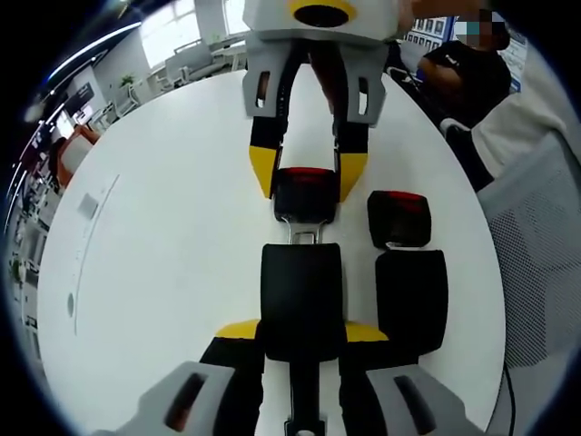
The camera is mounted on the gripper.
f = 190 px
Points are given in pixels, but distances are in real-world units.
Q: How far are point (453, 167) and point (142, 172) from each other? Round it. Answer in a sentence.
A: Taking depth into account, point (453, 167) and point (142, 172) are 45cm apart.
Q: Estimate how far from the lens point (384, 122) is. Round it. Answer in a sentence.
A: The distance from the camera to point (384, 122) comes out to 24cm.
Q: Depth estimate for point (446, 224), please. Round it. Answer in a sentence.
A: The distance from the camera to point (446, 224) is 15cm.
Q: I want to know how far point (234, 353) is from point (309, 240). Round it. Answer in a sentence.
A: The distance separating point (234, 353) and point (309, 240) is roughly 10cm.
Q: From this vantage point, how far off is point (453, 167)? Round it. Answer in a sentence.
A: The camera is separated from point (453, 167) by 19cm.
